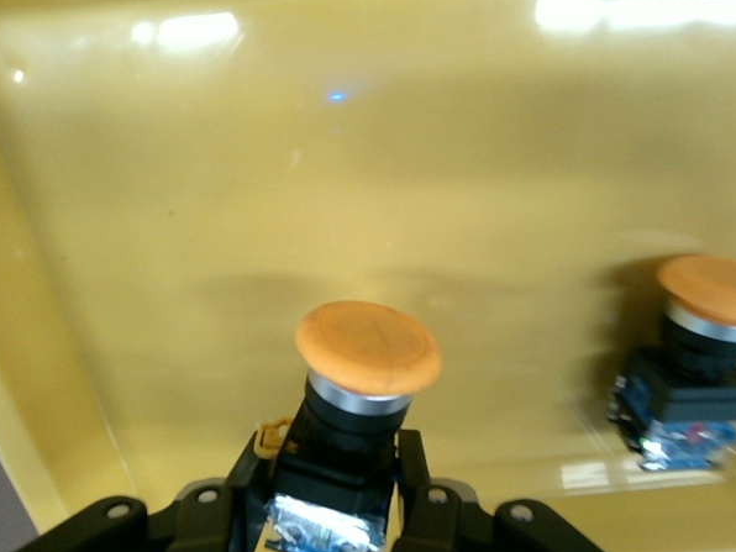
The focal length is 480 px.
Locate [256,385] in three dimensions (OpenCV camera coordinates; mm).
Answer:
(-46, 46, 198)

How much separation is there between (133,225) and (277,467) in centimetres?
10.1

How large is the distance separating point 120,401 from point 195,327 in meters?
0.050

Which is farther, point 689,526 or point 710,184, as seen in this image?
point 689,526

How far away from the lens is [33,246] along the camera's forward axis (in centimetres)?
16.9

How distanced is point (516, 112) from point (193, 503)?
0.492 ft

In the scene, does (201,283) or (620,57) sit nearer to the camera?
(620,57)

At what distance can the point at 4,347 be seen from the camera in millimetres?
161

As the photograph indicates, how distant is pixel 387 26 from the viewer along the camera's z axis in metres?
0.149

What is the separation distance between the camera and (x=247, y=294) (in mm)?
182

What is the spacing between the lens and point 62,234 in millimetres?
170

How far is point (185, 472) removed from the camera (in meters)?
0.215

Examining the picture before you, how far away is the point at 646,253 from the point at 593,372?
0.055 meters

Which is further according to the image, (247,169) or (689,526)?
(689,526)

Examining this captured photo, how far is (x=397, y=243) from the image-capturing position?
0.176 meters

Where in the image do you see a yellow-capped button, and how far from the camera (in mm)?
(364,394), 115 mm

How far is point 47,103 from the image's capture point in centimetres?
15.4

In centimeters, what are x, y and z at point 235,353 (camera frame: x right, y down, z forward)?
(-5.3, 3.1, 19.2)
